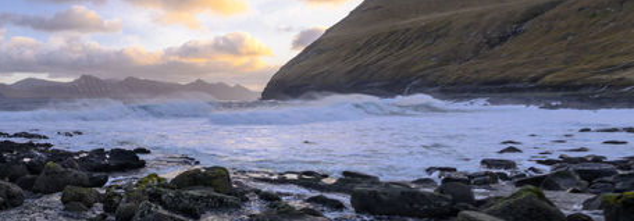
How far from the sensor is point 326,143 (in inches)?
826

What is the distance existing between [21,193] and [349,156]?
397 inches

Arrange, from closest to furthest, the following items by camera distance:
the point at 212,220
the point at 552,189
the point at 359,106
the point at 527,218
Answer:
1. the point at 527,218
2. the point at 212,220
3. the point at 552,189
4. the point at 359,106

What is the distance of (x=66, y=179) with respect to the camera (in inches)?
441

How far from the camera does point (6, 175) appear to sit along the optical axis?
12354mm

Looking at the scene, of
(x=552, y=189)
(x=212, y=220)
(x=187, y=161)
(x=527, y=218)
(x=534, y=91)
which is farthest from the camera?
(x=534, y=91)

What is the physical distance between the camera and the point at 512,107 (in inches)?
1830

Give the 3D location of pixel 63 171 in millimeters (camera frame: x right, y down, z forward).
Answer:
(-5898, 1450, 11378)

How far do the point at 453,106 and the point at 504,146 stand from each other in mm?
40775

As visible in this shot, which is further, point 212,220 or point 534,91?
point 534,91

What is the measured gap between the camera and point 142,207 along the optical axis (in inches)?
307

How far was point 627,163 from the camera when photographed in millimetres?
12361

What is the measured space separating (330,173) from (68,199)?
6.65 m

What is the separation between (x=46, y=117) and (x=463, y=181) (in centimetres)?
4060

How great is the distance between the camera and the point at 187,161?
16551 mm

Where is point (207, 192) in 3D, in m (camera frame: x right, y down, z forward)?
(-2.15, 1.67, 9.42)

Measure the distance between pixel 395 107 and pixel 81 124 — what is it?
28.5 m

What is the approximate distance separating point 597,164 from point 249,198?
9.66 m

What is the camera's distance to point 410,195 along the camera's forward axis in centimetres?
849

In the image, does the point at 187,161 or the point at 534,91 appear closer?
the point at 187,161

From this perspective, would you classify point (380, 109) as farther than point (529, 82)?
No

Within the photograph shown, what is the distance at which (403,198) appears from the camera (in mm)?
8455

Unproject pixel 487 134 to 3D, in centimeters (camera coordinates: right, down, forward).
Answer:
(889, 122, 2244)
